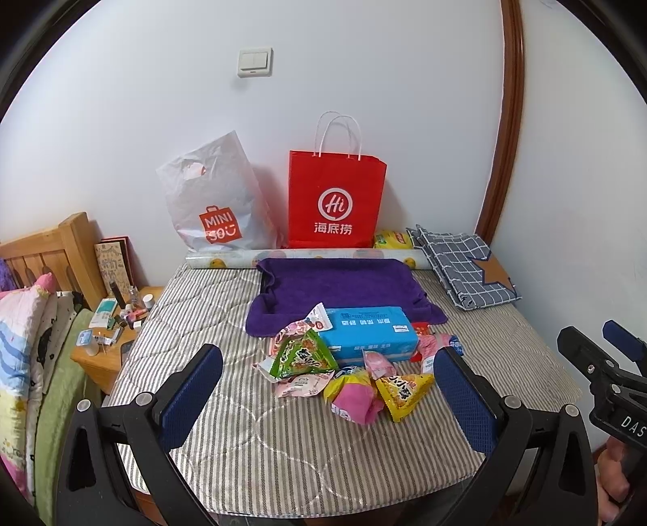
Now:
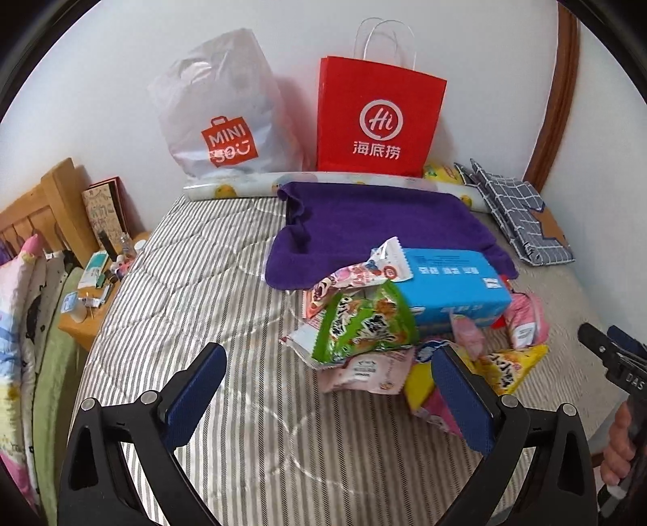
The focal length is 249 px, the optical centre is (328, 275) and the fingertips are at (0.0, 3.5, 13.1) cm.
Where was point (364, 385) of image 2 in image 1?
[300, 392]
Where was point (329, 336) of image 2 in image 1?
[279, 362]
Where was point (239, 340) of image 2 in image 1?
[228, 367]
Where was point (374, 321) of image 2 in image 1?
[302, 352]
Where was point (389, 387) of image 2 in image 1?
[314, 392]
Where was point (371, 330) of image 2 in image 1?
[301, 358]
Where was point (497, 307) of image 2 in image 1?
[405, 345]
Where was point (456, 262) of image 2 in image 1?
[373, 316]
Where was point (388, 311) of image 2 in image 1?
[310, 346]
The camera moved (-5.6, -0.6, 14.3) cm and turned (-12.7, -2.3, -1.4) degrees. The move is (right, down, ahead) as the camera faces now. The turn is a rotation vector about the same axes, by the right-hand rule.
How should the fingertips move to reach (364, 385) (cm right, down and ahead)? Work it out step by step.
Same point in image 1: (300, 392)
Lens distortion: too large to triangulate
Depth by eye ≈ 18.7 cm
Right of the camera ≈ 2.9 cm
Down from the camera ≈ 8.9 cm
From the fingertips = (right, down, depth) - fingertips = (2.9, 8.9, 18.7) - (0.0, 3.5, 13.1) = (2.9, 5.4, 5.6) cm
Between the fingers? no
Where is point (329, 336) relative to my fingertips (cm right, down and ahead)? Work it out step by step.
Same point in image 1: (279, 362)
Lens distortion: too large to triangulate
Depth by eye ≈ 19.8 cm
Right of the camera = (x - centre x) × depth / focal length = (329 - 328) × 19.8 / 249 = 0.1 cm
Down from the camera = (y - centre y) × depth / focal length = (336 - 275) × 19.8 / 249 = 4.9 cm
From the fingertips = (right, down, depth) - fingertips = (0.1, 4.9, 19.8) - (0.0, 3.5, 13.1) = (0.1, 1.4, 6.7) cm
Between the fingers? no
